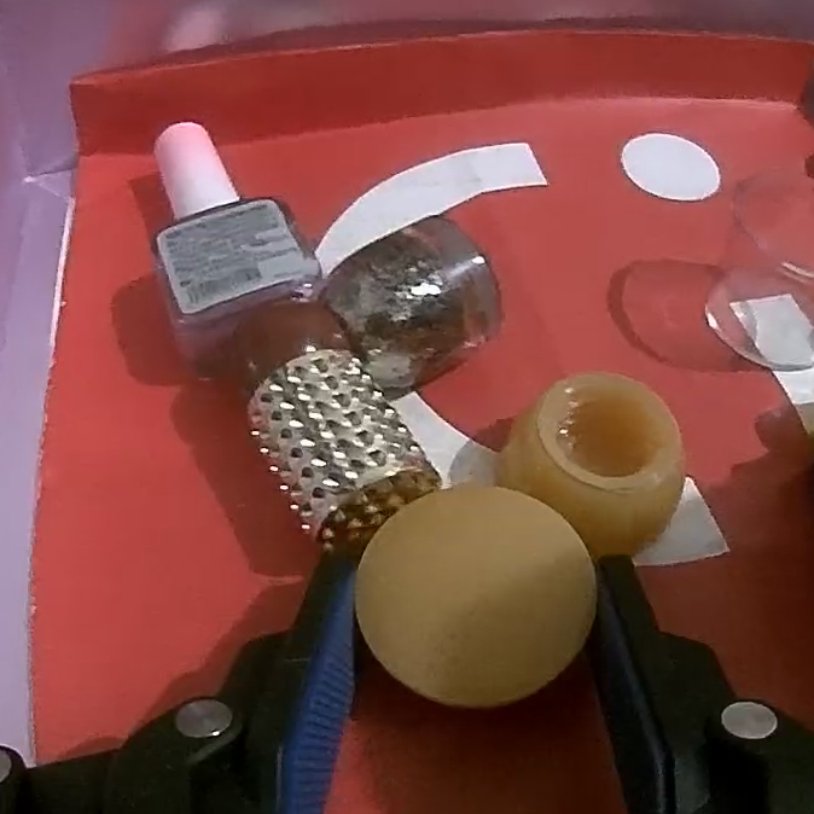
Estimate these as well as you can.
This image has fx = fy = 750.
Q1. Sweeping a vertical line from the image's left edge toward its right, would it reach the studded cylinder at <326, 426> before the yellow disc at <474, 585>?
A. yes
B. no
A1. A. yes

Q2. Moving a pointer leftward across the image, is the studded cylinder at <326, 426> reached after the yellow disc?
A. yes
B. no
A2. A. yes

